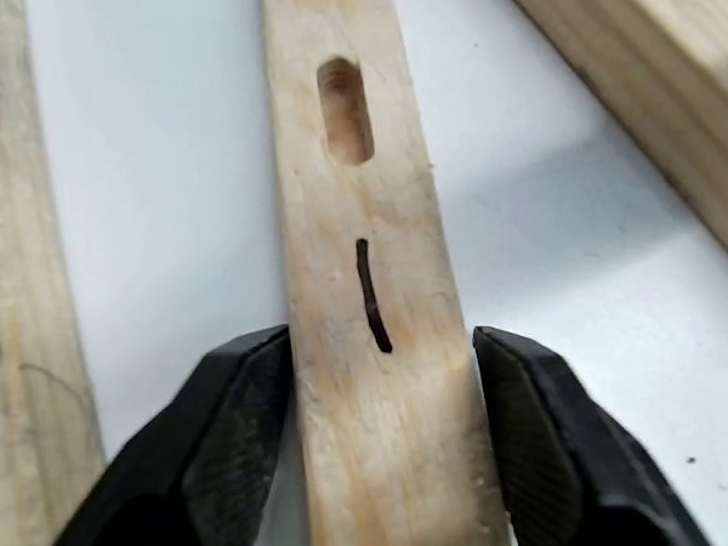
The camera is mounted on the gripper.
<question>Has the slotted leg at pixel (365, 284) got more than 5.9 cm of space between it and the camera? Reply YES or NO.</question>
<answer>YES</answer>
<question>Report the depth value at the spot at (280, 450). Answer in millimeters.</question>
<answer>Approximately 85 mm.</answer>
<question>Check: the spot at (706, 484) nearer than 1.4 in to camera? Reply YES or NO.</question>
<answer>NO</answer>
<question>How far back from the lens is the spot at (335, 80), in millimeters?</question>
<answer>It's about 111 mm away.</answer>
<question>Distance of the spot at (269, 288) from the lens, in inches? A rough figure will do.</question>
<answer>Its depth is about 4 in.</answer>
